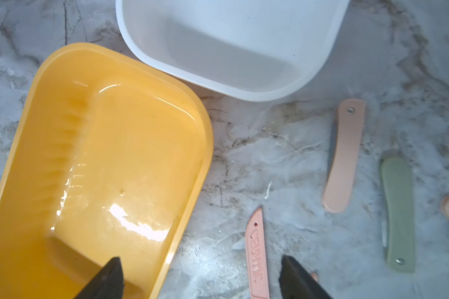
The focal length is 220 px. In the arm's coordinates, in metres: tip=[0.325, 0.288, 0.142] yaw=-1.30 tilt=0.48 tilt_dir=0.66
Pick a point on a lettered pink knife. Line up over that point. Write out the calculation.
Lettered pink knife: at (258, 254)
Spot straight below the gripper: (229, 194)
Offset right in the image ≈ 0.031 m
Offset up in the image ≈ -0.054 m
Image right, in the arm's axes = (cos(yaw), sin(yaw)) = (cos(-1.30), sin(-1.30)) = (0.267, -0.964)
Image up, in the arm's axes = (-sin(yaw), cos(yaw)) = (0.964, 0.267)
Move = offset right × image right + offset up × image up = 0.031 × (0.267, -0.964) + (-0.054) × (0.964, 0.267) = (-0.044, -0.044) m
New position = tip + move = (0.325, 0.288) + (-0.044, -0.044) = (0.281, 0.244) m
Distance to move = √((-0.044)² + (-0.044)²) = 0.062 m
Lined up before moving (within 0.02 m)? 0.062 ≥ 0.02, so no
